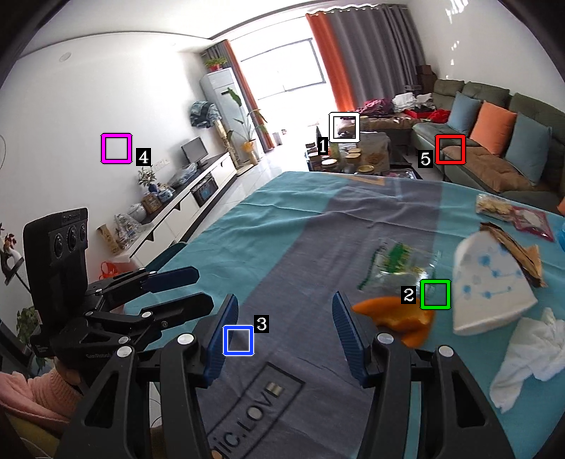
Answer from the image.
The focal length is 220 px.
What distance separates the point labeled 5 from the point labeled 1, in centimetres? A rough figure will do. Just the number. 116
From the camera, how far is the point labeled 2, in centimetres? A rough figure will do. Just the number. 16
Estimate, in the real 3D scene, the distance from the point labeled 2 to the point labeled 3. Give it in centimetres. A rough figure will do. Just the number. 19
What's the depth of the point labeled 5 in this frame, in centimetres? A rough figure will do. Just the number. 106
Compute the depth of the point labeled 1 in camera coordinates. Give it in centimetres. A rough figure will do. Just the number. 193
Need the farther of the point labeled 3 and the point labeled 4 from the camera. point labeled 4
